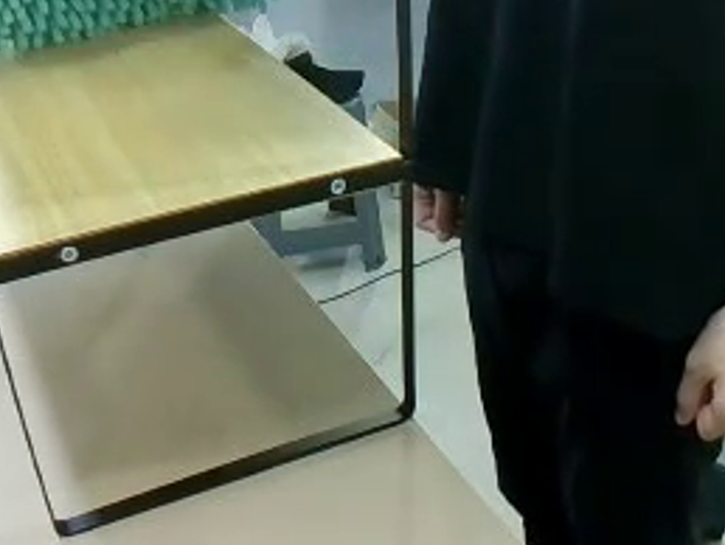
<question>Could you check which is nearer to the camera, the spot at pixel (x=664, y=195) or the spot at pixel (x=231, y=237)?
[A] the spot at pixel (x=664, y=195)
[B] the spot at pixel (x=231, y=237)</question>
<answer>[A]</answer>
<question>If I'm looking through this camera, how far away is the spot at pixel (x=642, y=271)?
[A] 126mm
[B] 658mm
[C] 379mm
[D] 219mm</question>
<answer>[B]</answer>
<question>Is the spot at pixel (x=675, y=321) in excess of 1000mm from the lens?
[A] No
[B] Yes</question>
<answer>[A]</answer>
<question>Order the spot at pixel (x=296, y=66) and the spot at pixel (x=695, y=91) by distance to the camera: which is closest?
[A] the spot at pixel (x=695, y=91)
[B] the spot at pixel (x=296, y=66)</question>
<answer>[A]</answer>
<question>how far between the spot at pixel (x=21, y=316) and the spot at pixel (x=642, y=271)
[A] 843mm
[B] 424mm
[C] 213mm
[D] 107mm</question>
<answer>[B]</answer>
